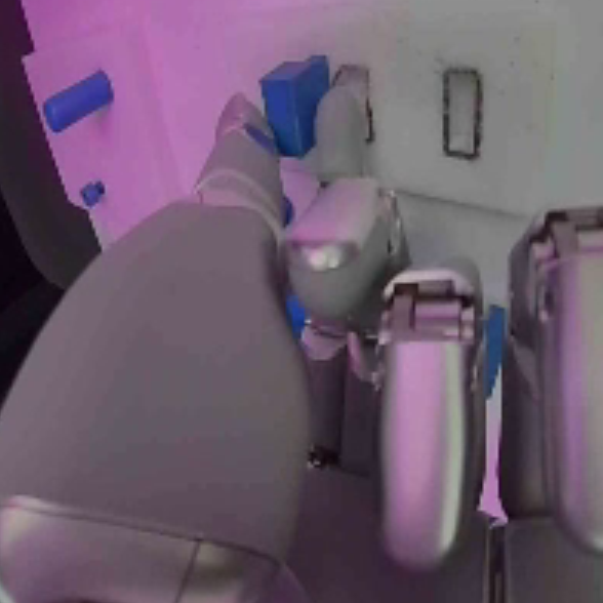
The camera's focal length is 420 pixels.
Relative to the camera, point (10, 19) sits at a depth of 9.2 inches.
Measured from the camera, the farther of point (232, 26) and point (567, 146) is point (232, 26).
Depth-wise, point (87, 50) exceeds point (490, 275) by 1.5 inches.
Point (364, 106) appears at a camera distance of 5.1 inches.
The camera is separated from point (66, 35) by 7.8 inches.
